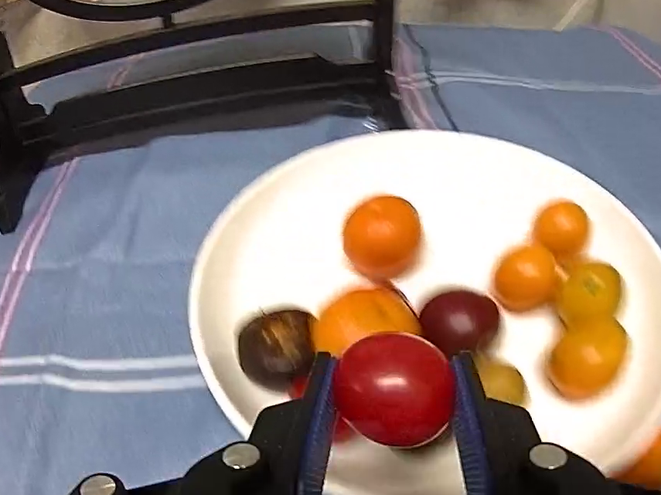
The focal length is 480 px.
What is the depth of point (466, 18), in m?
1.028
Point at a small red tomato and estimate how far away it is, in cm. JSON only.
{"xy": [392, 384], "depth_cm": 10.7}
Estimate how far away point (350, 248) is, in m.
0.250
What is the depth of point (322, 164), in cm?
30.6
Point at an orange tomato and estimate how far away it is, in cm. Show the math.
Position in the image: (383, 228)
Edges: (342, 237), (420, 237)
Apparent size = 420 - 342 = 78 px
Actual size: about 4.1 cm
Distance from the camera = focal length * actual size / apparent size = 480 * 4.1 / 78 = 25.2 cm
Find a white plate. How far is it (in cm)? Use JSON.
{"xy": [272, 249], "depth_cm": 27.0}
